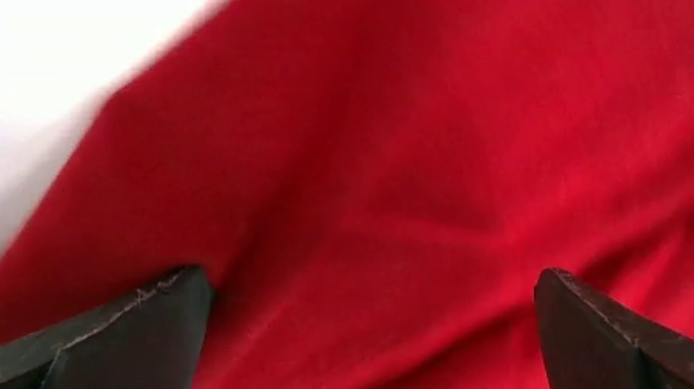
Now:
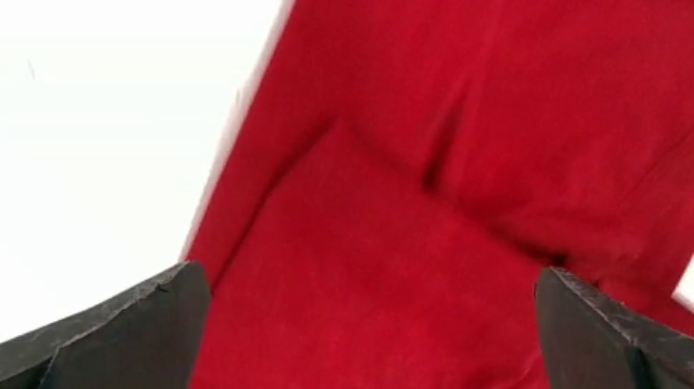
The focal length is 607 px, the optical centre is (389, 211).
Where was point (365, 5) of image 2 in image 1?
out of view
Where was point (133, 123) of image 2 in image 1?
out of view
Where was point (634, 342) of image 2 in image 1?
on the gripper
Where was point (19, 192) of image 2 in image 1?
out of view
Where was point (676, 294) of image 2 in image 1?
out of view
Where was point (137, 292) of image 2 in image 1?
on the gripper
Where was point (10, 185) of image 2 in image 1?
out of view
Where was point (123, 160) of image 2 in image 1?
out of view
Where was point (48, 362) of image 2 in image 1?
on the gripper
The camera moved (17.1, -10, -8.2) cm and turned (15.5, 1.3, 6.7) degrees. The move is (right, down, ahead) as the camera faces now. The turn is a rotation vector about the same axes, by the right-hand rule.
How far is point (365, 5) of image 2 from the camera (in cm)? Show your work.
Same point in image 1: out of view, so can't triangulate
Depth by eye ≈ 22.4 cm
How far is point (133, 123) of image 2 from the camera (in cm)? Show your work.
Same point in image 1: out of view, so can't triangulate
Depth by eye ≈ 21.2 cm
